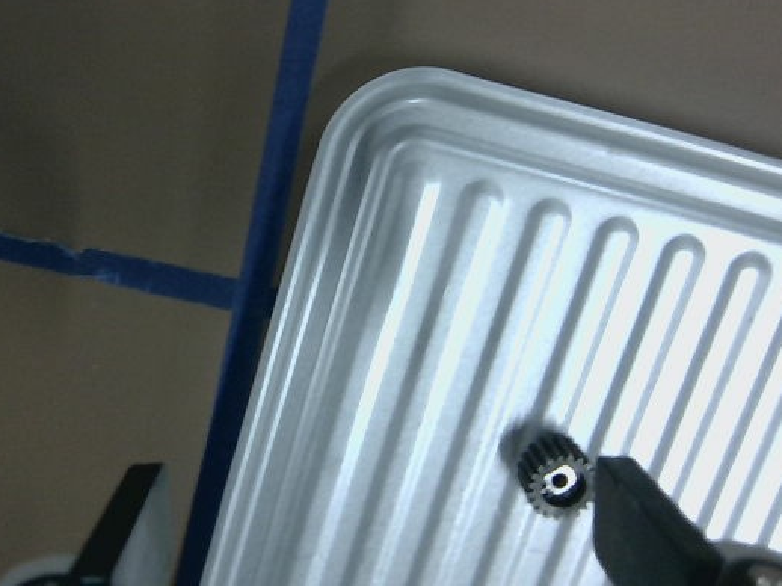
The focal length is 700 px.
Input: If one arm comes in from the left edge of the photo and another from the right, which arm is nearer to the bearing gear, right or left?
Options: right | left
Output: right
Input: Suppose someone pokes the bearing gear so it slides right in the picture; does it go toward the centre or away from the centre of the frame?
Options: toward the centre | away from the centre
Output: away from the centre
